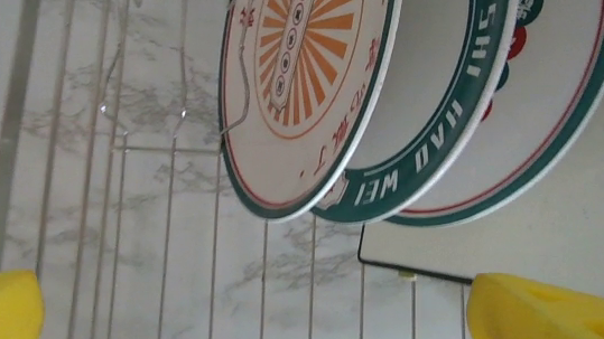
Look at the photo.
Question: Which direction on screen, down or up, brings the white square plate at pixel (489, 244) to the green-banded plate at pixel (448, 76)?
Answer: up

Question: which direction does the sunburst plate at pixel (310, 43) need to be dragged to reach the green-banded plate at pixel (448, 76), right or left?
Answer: right

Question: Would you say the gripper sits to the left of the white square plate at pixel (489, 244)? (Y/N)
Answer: Y

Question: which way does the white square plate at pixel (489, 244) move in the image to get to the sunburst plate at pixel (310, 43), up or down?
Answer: up

